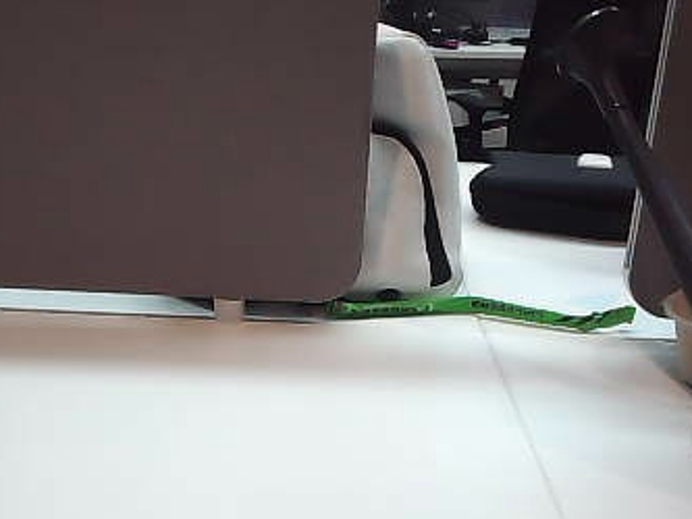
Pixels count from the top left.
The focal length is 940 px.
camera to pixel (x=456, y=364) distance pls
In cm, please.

66.7cm

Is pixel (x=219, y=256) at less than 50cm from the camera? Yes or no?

no

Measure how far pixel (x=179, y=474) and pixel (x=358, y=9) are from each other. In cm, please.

34.2cm

